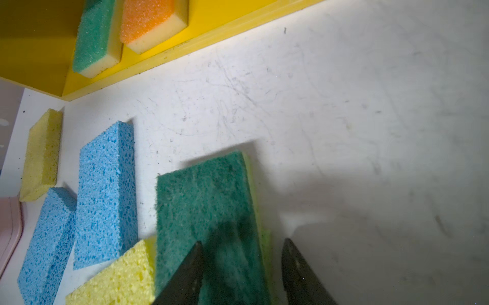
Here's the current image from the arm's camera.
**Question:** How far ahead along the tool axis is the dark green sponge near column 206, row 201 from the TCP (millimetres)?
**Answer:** 17 mm

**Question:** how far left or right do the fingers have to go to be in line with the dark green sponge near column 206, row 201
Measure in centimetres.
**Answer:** 2.1 cm left

